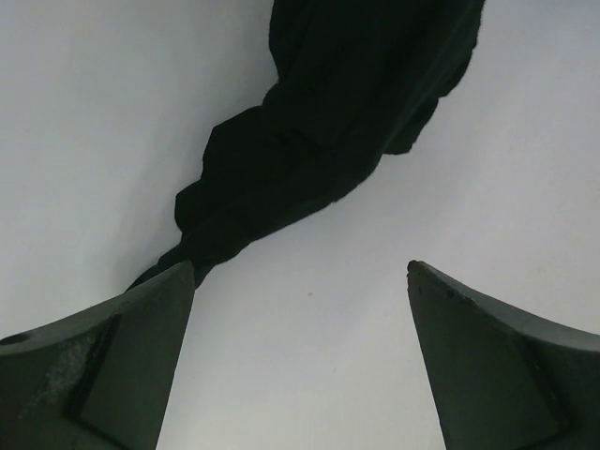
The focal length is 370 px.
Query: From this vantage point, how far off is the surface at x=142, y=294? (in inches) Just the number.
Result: 4.2
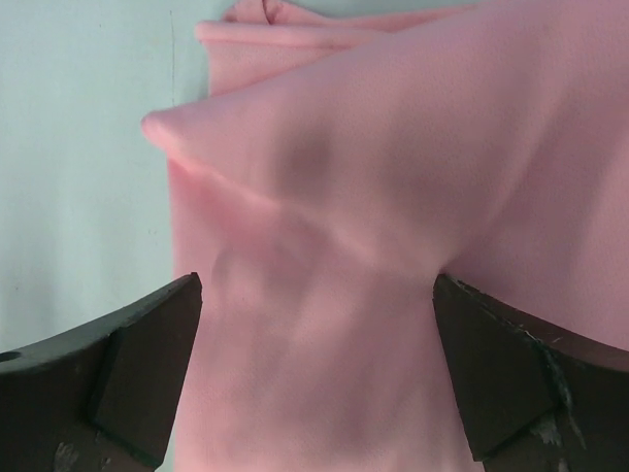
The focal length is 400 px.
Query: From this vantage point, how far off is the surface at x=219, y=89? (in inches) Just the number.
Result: 7.4
